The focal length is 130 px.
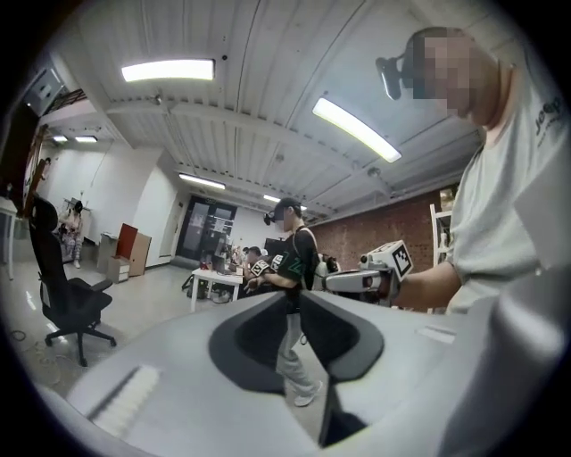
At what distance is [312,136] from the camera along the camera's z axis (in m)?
1.799

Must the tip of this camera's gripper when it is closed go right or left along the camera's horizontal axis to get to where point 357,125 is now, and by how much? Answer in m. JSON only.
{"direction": "right", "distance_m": 0.697}

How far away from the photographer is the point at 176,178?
10.354ft

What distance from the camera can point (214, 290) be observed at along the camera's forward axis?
260.0 cm

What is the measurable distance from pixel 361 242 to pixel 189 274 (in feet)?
16.197

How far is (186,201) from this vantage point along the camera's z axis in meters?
4.240

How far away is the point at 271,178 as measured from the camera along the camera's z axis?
3.261 meters

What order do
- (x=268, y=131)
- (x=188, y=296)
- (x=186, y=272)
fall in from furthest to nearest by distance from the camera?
(x=186, y=272) > (x=188, y=296) > (x=268, y=131)

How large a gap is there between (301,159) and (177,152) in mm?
2932

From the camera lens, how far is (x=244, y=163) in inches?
109.07

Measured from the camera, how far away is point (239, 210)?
4.775 m

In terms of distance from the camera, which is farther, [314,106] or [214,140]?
[214,140]

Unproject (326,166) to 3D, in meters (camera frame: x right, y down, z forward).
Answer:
(0.733, -1.170, 2.454)

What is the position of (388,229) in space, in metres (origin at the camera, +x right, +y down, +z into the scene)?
(2.101, 0.082, 2.444)

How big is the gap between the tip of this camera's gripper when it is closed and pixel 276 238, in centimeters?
498.1

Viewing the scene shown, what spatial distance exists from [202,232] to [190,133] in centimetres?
351.8

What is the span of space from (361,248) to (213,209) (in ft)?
16.408

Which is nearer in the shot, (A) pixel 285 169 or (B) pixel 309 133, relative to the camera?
(B) pixel 309 133

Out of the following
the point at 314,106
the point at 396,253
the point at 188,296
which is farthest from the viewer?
the point at 188,296

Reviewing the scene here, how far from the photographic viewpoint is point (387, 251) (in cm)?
22.5

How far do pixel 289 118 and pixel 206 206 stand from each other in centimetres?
440.3

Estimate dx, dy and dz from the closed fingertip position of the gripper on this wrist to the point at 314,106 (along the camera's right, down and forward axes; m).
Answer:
(0.239, -1.198, 0.911)

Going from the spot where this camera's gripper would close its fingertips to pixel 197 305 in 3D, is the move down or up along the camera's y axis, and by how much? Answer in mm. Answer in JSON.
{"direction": "down", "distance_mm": 1331}

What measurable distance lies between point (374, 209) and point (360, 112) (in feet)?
7.491

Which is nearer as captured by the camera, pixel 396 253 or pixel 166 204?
pixel 396 253

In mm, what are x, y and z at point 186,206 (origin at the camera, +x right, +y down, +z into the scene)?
(-3855, -728, 4294)

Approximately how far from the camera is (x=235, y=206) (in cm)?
482.3
